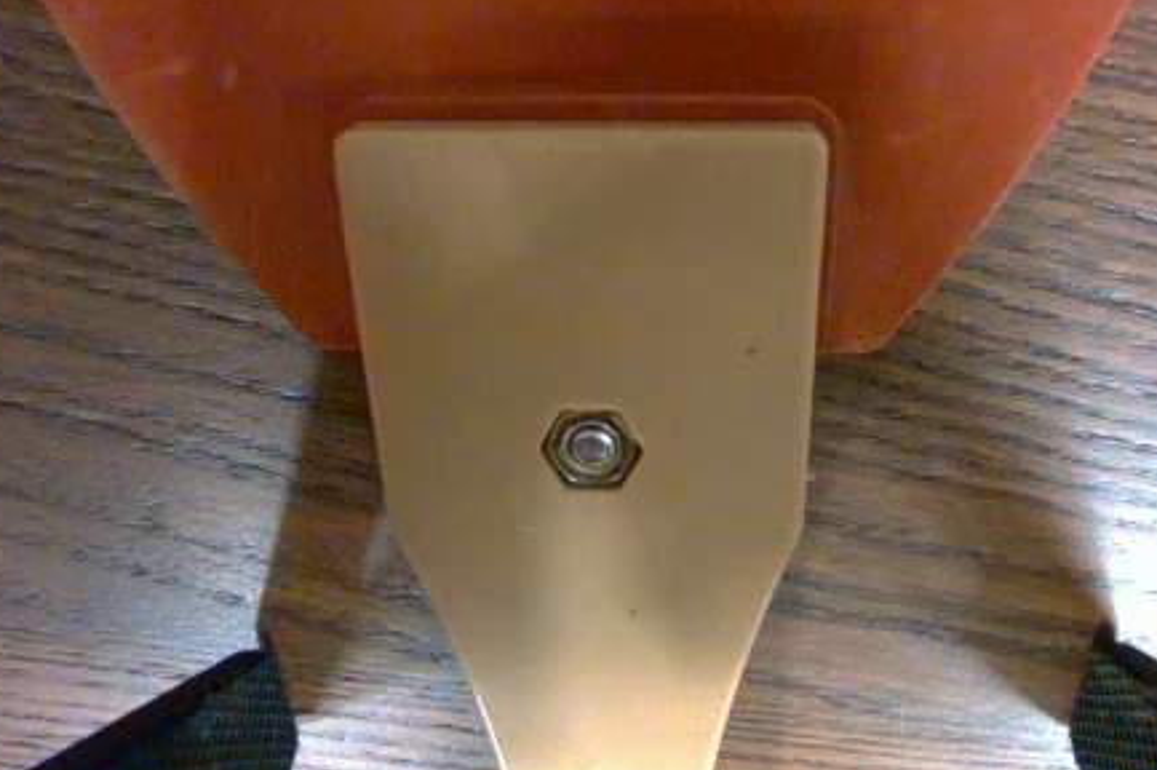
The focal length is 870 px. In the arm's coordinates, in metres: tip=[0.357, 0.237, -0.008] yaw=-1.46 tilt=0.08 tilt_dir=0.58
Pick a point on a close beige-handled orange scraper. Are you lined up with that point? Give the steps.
Close beige-handled orange scraper: at (607, 145)
Where the gripper would land: (680, 693)
Error right in the picture ≈ -0.004 m
Error up in the picture ≈ 0.060 m
Picture right, in the arm's axes = (cos(yaw), sin(yaw)) = (cos(-1.46), sin(-1.46)) = (0.111, -0.994)
Picture up, in the arm's axes = (-sin(yaw), cos(yaw)) = (0.994, 0.111)
Move = error right × picture right + error up × picture up = -0.004 × (0.111, -0.994) + 0.060 × (0.994, 0.111) = (0.059, 0.011) m
Goal = tip + move = (0.357, 0.237) + (0.059, 0.011) = (0.416, 0.248) m
Length of the move = √(0.059² + 0.011²) = 0.060 m
Lined up (within 0.02 m)? 0.060 ≥ 0.02, so no
